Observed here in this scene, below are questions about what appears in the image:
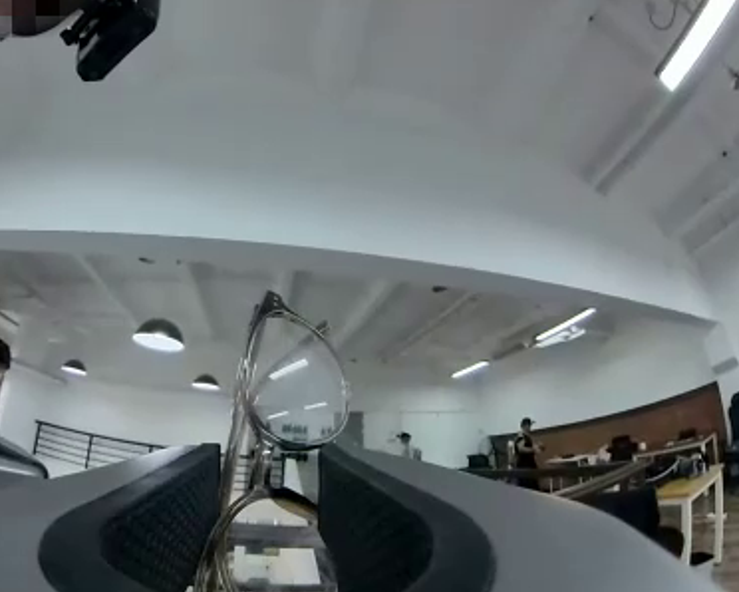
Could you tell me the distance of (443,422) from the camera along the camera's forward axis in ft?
23.67

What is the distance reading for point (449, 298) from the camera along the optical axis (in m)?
4.93

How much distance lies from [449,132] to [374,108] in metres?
0.64

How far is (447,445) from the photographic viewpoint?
6.99m

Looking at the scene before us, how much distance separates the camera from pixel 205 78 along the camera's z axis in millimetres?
1737

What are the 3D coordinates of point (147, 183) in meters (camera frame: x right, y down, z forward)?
(-1.132, -0.614, 1.233)

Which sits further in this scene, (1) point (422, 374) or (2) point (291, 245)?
(1) point (422, 374)

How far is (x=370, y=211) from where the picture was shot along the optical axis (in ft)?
5.30

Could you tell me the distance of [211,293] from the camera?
4.30m

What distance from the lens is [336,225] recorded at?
4.887ft

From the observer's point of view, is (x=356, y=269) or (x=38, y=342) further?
(x=38, y=342)

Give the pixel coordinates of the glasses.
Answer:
[279,422]

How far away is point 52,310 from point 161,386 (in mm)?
2822

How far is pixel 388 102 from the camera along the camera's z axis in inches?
85.89

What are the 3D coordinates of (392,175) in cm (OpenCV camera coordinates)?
(16.3, -73.9, 183.4)

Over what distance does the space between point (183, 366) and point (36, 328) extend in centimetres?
322.5

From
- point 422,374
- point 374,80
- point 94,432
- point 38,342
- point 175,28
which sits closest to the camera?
point 175,28

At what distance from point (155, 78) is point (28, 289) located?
15.447 ft
